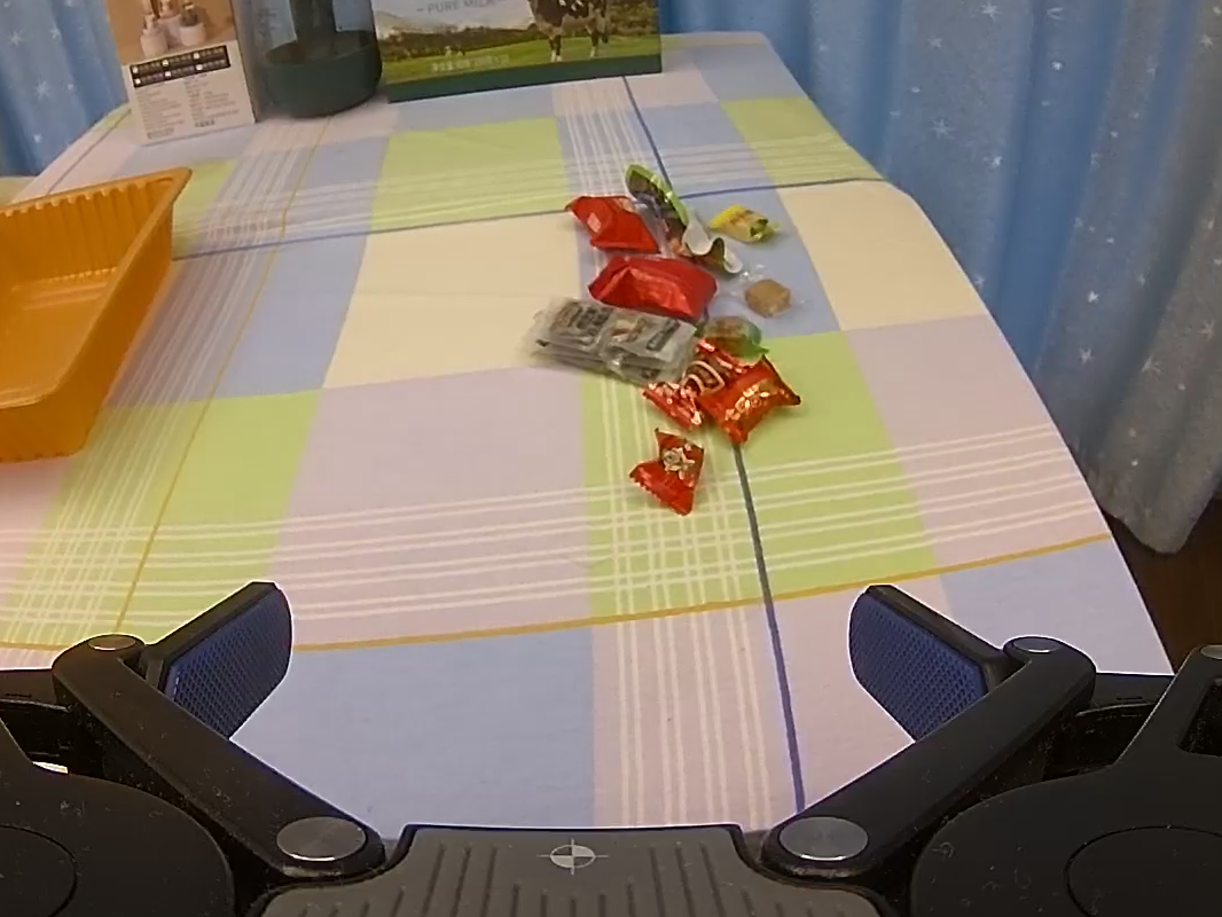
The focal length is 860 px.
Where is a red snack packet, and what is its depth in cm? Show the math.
Position in the image: (652, 283)
Edges: (599, 272), (712, 295)
Size in pixels = sqrt((712 - 599)^2 + (295 - 272)^2) = 115 px
Actual size ≈ 6.5 cm
Depth = focal length * actual size / size in pixels = 860 * 6.5 / 115 = 48.6 cm
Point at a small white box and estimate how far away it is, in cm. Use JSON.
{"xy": [181, 14], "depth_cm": 72.2}
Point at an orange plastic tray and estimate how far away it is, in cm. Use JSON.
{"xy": [2, 351], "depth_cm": 52.9}
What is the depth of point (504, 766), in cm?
29.1
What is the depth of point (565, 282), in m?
0.53
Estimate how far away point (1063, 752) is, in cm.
7.6
